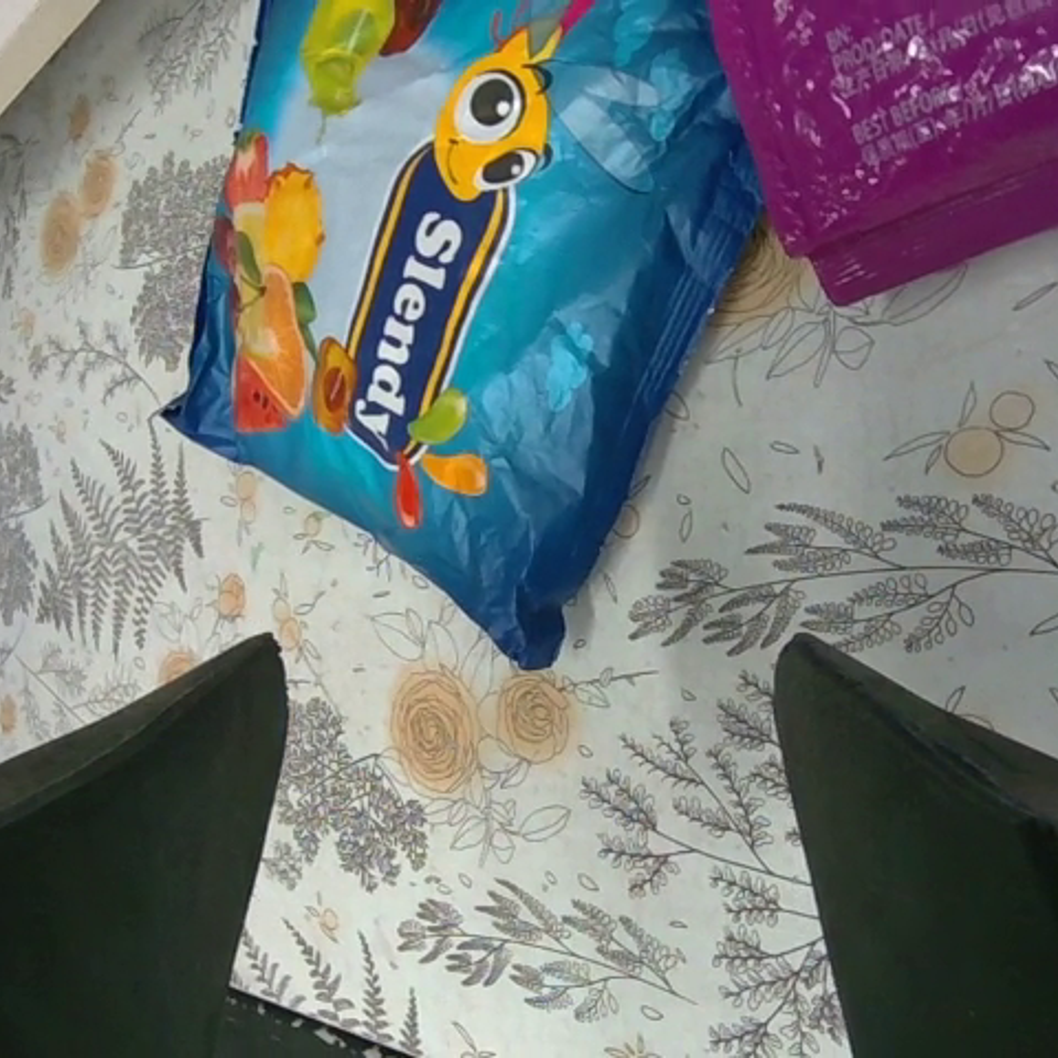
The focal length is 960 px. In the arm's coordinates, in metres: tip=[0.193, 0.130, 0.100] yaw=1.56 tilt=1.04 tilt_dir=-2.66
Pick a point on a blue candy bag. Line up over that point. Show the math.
Blue candy bag: at (488, 210)
Where the gripper would land: (796, 612)
Offset right in the image ≈ -0.063 m
Offset up in the image ≈ 0.098 m
Image right, in the arm's axes = (cos(yaw), sin(yaw)) = (cos(1.56), sin(1.56)) = (0.011, 1.000)
Image up, in the arm's axes = (-sin(yaw), cos(yaw)) = (-1.000, 0.011)
Move = offset right × image right + offset up × image up = -0.063 × (0.011, 1.000) + 0.098 × (-1.000, 0.011) = (-0.099, -0.062) m
New position = tip + move = (0.193, 0.130) + (-0.099, -0.062) = (0.094, 0.068) m
Length of the move = √((-0.099)² + (-0.062)²) = 0.117 m
Lined up already (within 0.02 m)? 0.117 ≥ 0.02, so no
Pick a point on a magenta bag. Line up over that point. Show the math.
Magenta bag: at (955, 120)
Where the gripper would land: (796, 612)
Offset right in the image ≈ 0.052 m
Offset up in the image ≈ 0.083 m
Image right, in the arm's axes = (cos(yaw), sin(yaw)) = (cos(1.56), sin(1.56)) = (0.011, 1.000)
Image up, in the arm's axes = (-sin(yaw), cos(yaw)) = (-1.000, 0.011)
Move = offset right × image right + offset up × image up = 0.052 × (0.011, 1.000) + 0.083 × (-1.000, 0.011) = (-0.082, 0.053) m
New position = tip + move = (0.193, 0.130) + (-0.082, 0.053) = (0.111, 0.183) m
Length of the move = √((-0.082)² + 0.053²) = 0.098 m
Lined up already (within 0.02 m)? 0.098 ≥ 0.02, so no
